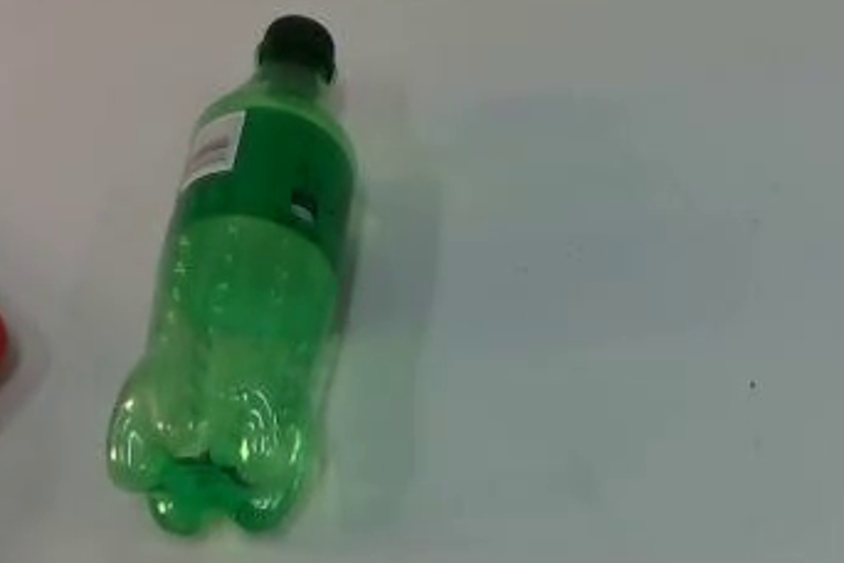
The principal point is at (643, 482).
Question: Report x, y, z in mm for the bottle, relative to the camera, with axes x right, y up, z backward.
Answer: (-132, 25, -471)

